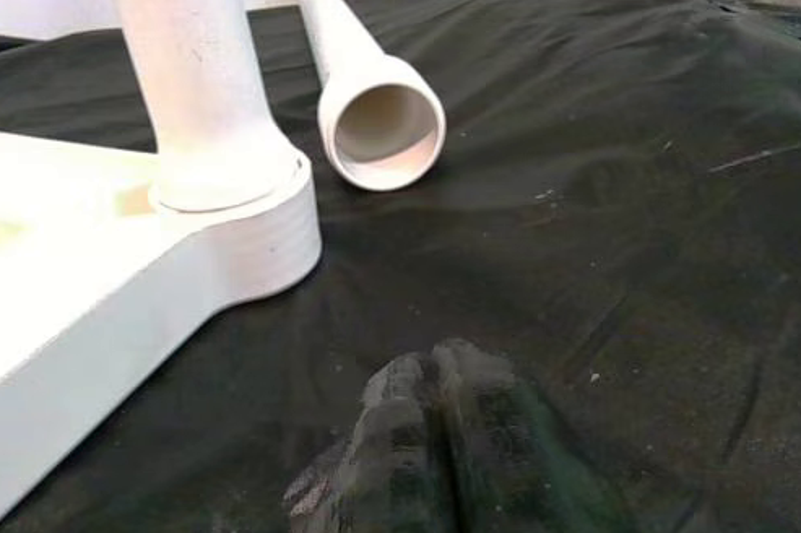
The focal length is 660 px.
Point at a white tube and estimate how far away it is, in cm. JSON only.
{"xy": [225, 153], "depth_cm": 19.5}
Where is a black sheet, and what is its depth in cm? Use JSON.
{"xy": [653, 215], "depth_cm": 23.6}
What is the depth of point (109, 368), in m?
0.177
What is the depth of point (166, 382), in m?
0.194
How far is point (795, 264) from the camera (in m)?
0.207
